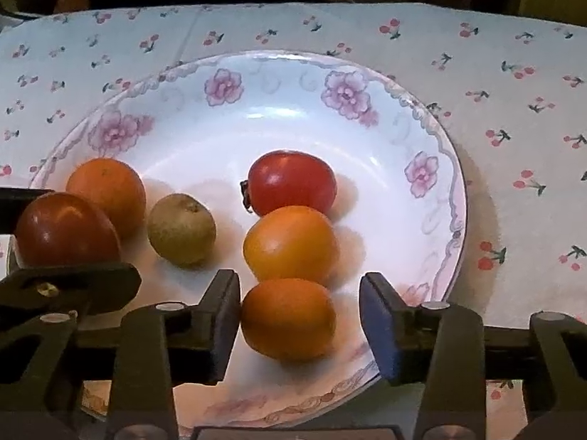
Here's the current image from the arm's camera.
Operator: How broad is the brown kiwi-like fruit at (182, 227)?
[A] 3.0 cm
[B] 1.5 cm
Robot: A
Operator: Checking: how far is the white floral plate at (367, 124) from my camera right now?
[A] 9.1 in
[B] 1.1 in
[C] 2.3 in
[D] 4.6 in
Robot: A
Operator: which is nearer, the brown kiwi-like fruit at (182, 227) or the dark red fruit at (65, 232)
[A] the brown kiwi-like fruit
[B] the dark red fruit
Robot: B
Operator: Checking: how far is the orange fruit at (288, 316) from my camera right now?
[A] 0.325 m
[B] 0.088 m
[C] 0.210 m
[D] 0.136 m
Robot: D
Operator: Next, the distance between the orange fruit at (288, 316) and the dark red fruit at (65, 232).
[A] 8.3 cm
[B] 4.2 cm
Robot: A
